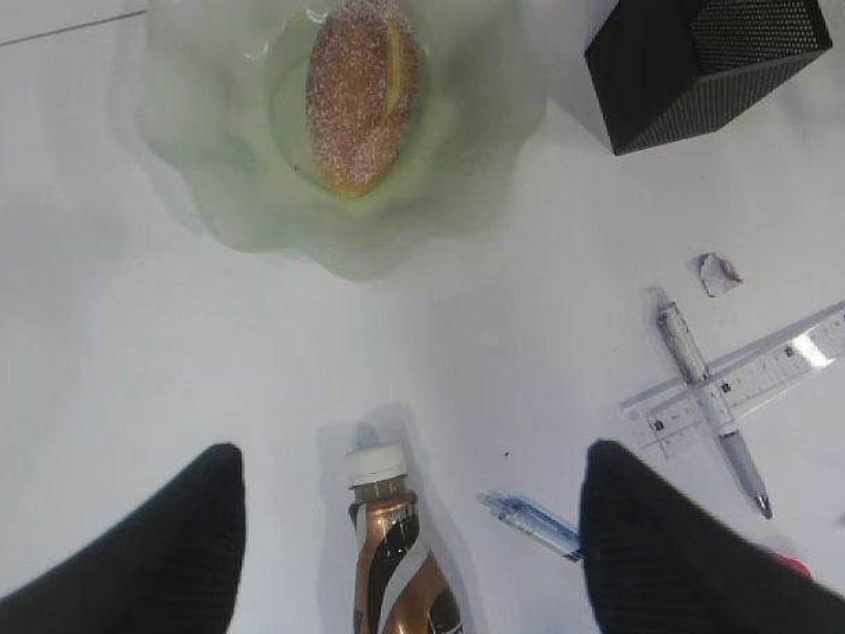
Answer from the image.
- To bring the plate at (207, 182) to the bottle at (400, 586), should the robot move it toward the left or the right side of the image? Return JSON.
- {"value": "right"}
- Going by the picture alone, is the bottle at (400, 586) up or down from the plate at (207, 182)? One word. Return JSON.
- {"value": "down"}
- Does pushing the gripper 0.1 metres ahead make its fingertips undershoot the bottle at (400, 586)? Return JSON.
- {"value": true}
